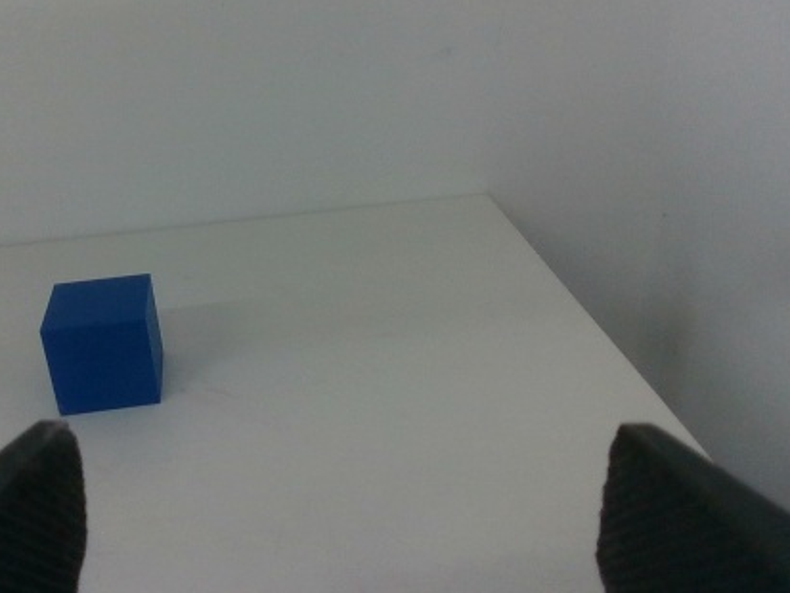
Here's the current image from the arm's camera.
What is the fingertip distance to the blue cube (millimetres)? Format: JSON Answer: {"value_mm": 325}
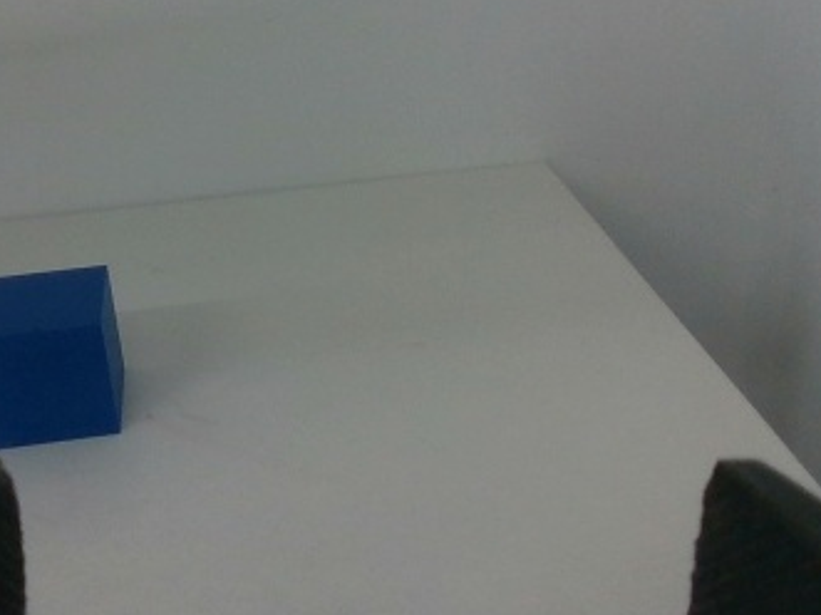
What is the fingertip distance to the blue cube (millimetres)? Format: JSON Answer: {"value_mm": 326}
